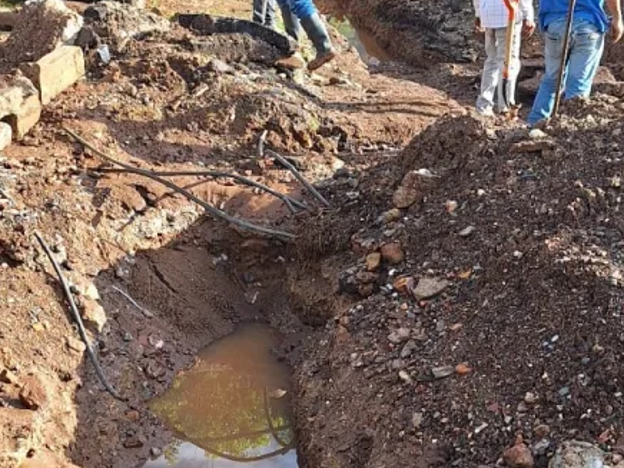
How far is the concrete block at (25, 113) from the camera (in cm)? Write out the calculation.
Edge pixels: (39, 97), (12, 135)
Physical span ≈ 29.1 cm
Span in pixels = sqrt((39 - 12)^2 + (135 - 97)^2) = 47 px
Focal length ≈ 1110 px
Distance from the camera = focal length * physical span / span in pixels = 1110 * 29.1 / 47 = 687.3 cm
